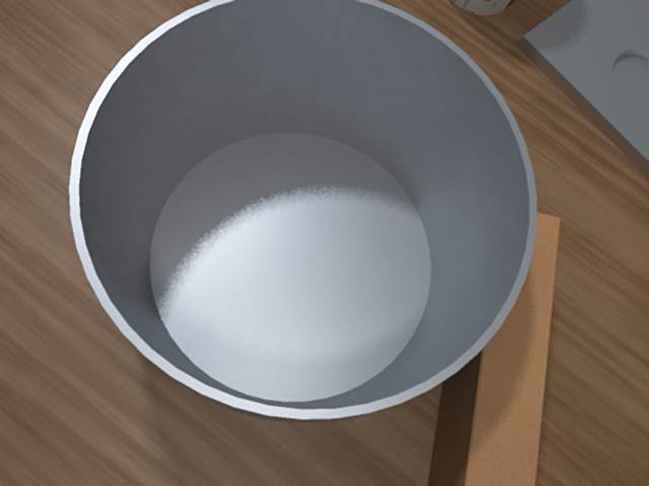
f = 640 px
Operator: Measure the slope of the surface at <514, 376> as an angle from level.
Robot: 0 degrees
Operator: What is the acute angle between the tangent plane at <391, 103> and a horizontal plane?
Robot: 84 degrees
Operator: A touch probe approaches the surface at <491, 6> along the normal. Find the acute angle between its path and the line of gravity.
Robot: 85 degrees
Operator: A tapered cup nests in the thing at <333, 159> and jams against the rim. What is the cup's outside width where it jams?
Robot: 18.0 centimetres
